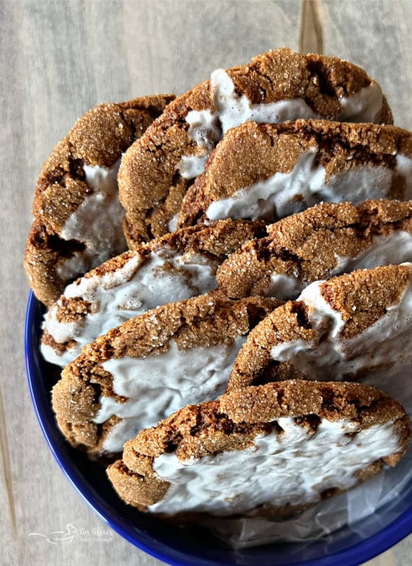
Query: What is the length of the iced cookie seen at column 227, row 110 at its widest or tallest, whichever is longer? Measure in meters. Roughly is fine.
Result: 0.08 meters or so.
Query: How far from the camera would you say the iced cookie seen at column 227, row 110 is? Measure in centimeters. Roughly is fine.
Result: The depth is 28 centimeters.
